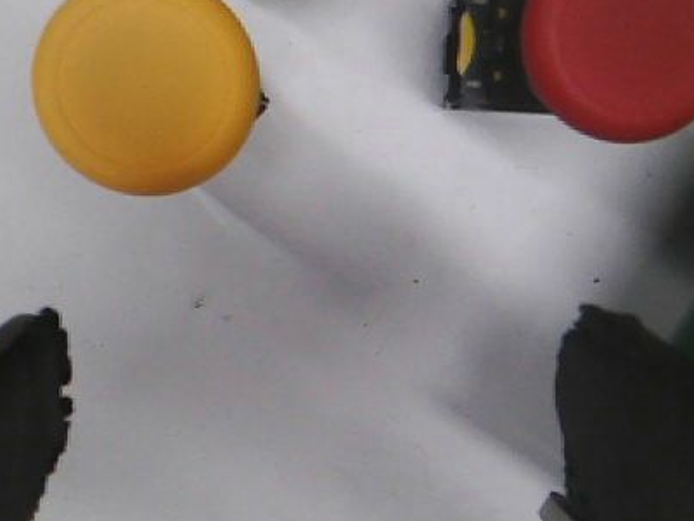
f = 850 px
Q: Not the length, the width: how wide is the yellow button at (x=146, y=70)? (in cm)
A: 3.8cm
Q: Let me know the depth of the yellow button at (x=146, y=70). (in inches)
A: 5.6in
